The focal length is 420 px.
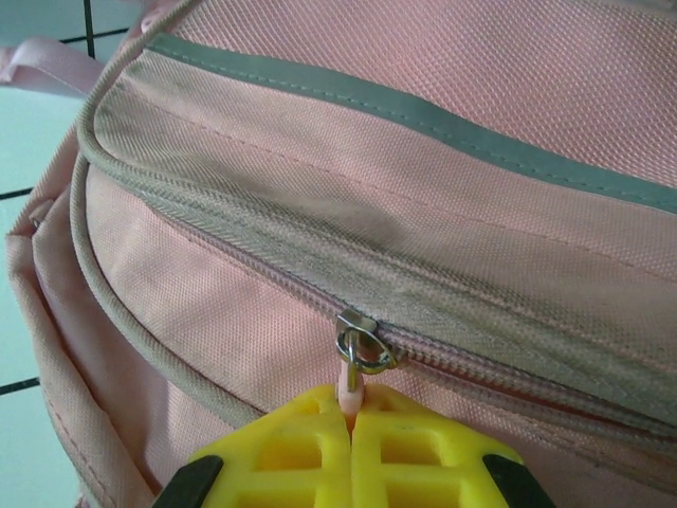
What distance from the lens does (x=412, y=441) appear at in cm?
7.0

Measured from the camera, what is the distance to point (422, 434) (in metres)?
0.070

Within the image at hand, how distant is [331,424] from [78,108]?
246 mm

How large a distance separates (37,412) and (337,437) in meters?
0.177

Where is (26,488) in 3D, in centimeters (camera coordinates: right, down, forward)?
(-12.9, 9.5, 17.2)

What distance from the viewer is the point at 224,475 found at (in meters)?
0.059

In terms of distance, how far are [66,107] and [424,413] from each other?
259 millimetres

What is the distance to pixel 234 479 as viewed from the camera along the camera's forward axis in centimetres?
5.8

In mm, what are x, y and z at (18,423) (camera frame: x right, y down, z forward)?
(-139, 72, 180)

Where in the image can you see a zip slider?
(361,343)

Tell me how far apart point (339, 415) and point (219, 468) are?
2.4cm

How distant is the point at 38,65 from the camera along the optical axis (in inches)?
8.66

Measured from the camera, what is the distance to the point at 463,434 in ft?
0.226

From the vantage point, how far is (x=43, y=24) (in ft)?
0.838

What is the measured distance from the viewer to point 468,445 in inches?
2.58
